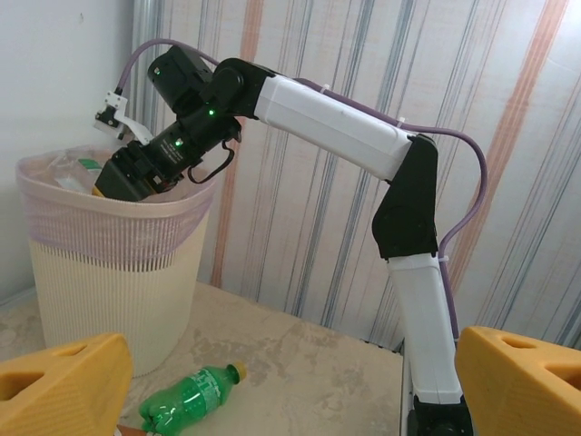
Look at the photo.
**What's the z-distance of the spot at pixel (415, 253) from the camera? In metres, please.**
0.390 metres

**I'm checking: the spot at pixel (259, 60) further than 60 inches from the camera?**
Nope

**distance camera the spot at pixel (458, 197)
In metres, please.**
0.684 metres

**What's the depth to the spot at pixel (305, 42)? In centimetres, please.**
69.9 centimetres

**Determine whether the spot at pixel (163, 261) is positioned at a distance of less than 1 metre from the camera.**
Yep

